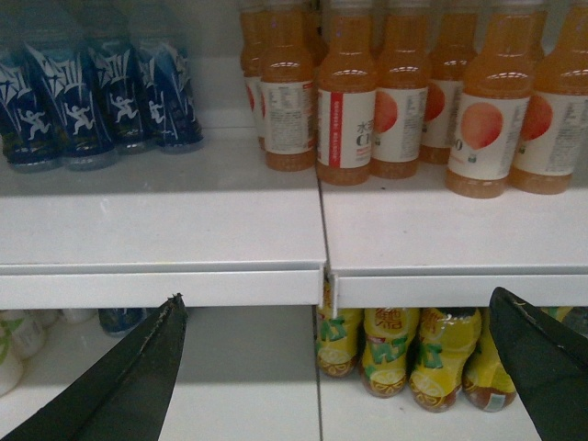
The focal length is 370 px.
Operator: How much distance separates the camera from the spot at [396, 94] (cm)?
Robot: 38.7
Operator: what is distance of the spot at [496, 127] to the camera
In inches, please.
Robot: 13.8
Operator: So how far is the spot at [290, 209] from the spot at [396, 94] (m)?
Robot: 0.166
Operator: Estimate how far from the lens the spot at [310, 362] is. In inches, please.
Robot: 22.3
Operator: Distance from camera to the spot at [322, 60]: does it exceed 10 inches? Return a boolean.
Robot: true
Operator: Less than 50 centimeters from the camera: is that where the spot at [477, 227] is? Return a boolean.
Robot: true
